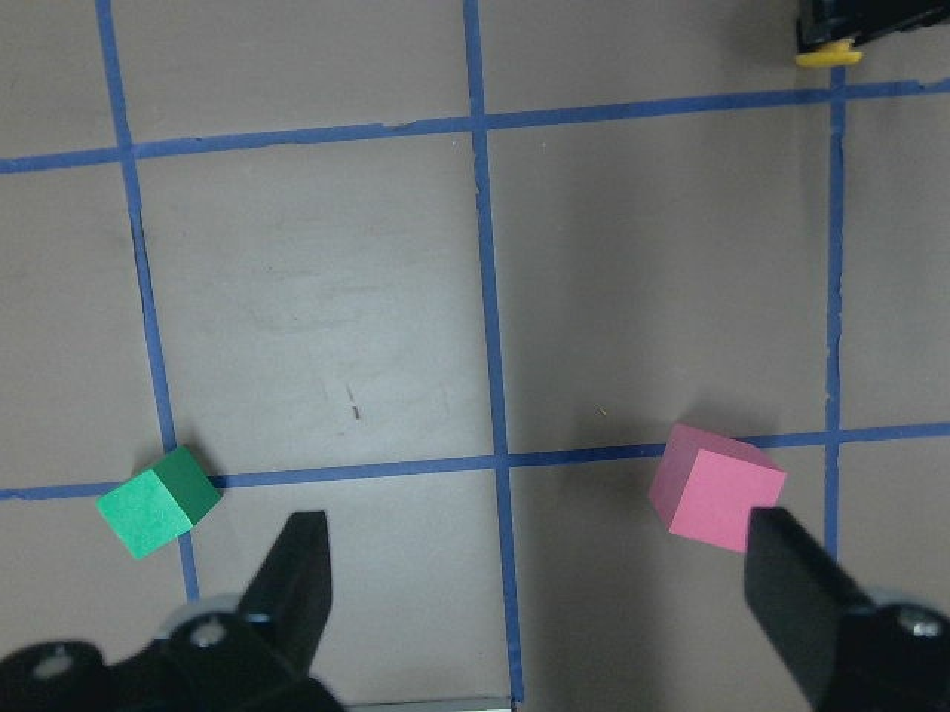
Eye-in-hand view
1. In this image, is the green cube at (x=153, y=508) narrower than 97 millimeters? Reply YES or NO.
YES
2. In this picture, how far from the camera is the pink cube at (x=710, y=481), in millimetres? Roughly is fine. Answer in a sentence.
From where the picture was taken, the pink cube at (x=710, y=481) is about 440 millimeters away.
